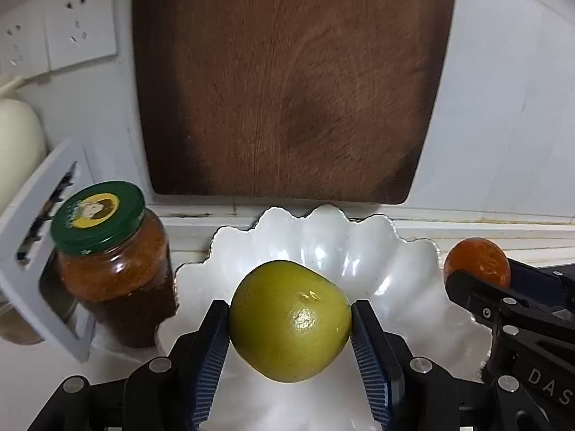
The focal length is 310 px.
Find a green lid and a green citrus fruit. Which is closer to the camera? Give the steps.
Green lid: at (98, 219), depth ≈ 19.4 cm
Green citrus fruit: at (291, 321), depth ≈ 9.7 cm
Comparison: 9.7 < 19.4
Answer: green citrus fruit
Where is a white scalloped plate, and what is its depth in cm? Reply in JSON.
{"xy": [343, 234], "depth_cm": 34.5}
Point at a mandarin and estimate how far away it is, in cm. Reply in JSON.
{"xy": [477, 261], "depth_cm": 15.4}
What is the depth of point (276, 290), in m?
0.103
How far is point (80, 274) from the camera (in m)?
0.189
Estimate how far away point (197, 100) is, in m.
0.239
